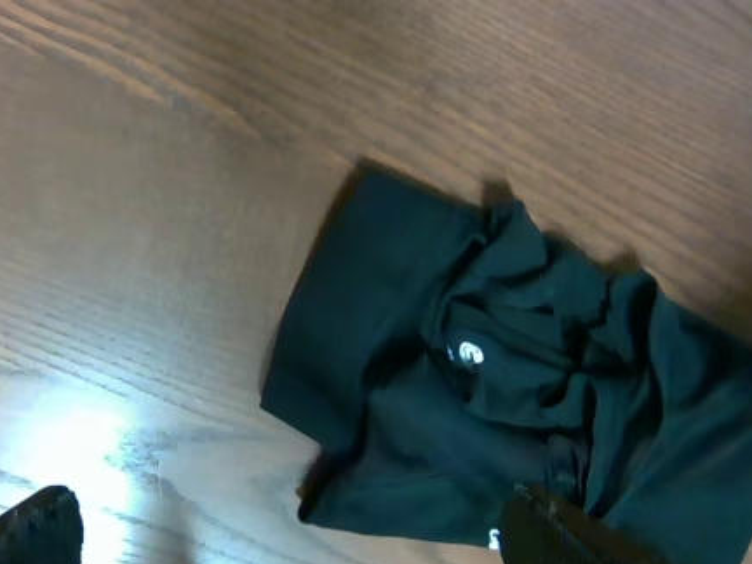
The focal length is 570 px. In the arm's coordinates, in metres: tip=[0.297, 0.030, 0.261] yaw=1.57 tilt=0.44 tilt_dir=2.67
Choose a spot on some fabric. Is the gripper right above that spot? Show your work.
Fabric: pixel (488, 368)
Spot straight below the gripper: (202, 336)
Error right in the picture ~ 0.181 m
Error up in the picture ~ -0.020 m
Picture right, in the arm's axes = (cos(yaw), sin(yaw)) = (cos(1.57), sin(1.57)) = (0.001, 1.000)
Picture up, in the arm's axes = (-sin(yaw), cos(yaw)) = (-1.000, 0.001)
Move = error right * picture right + error up * picture up = 0.181 * (0.001, 1.000) + (-0.020) * (-1.000, 0.001) = (0.020, 0.181) m
Goal = tip + move = (0.297, 0.030) + (0.020, 0.181) = (0.317, 0.211) m
Distance to move = sqrt(0.020**2 + 0.181**2) = 0.182 m
Lined up (within 0.02 m)? 0.182 >= 0.02, so no
